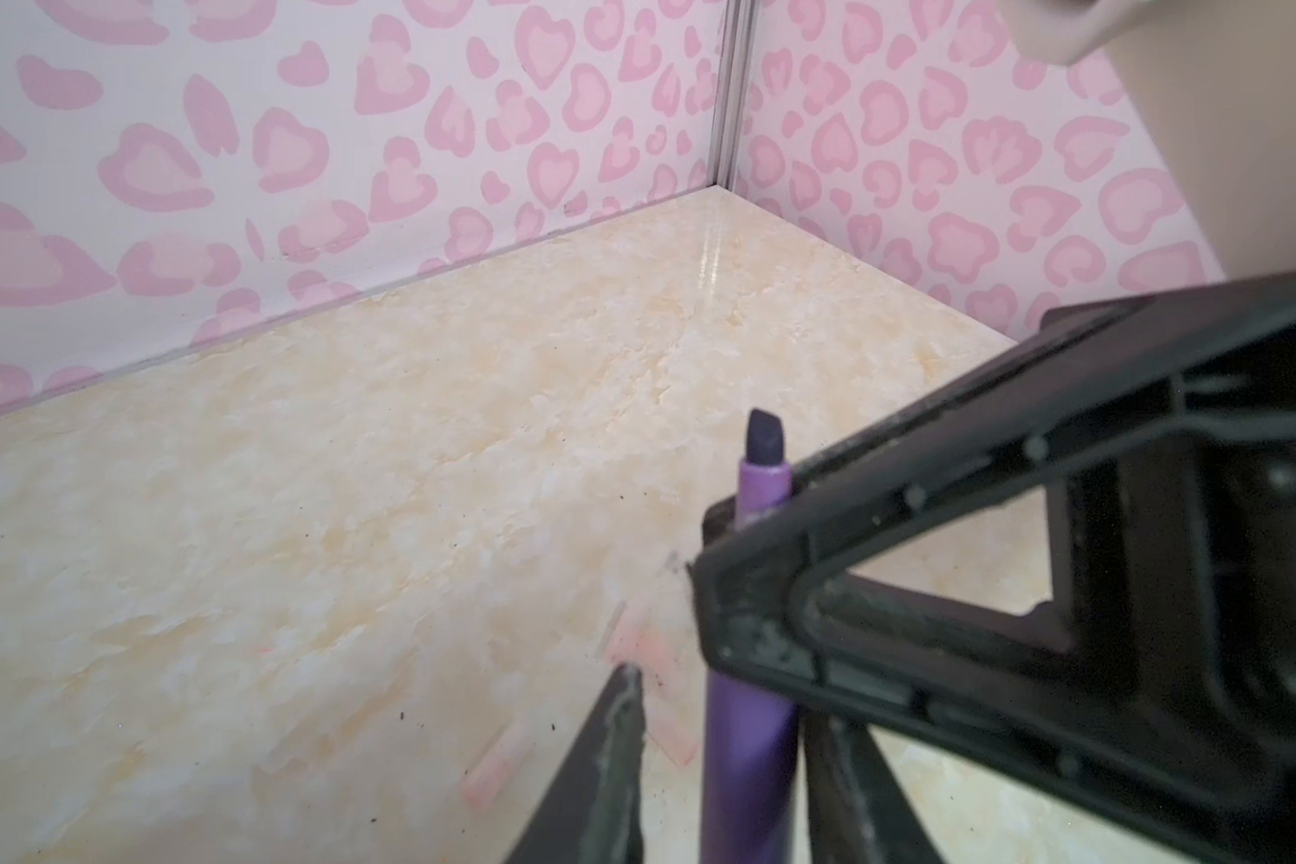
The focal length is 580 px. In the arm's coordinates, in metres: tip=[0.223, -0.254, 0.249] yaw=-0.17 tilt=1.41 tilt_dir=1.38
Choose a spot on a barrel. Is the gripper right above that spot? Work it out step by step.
Barrel: pixel (748, 770)
Going straight down, the gripper lands at: (715, 699)
Error right in the image ~ 0.005 m
Error up in the image ~ -0.009 m
Image right, in the arm's axes = (cos(yaw), sin(yaw)) = (cos(-0.17), sin(-0.17)) = (0.986, -0.169)
Image up, in the arm's axes = (-sin(yaw), cos(yaw)) = (0.169, 0.986)
Move = error right * image right + error up * image up = 0.005 * (0.986, -0.169) + (-0.009) * (0.169, 0.986) = (0.003, -0.010) m
Goal = tip + move = (0.223, -0.254) + (0.003, -0.010) = (0.226, -0.264) m
Distance to move = sqrt(0.003**2 + (-0.010)**2) = 0.010 m
Lined up (within 0.02 m)? 0.010 < 0.02, so yes
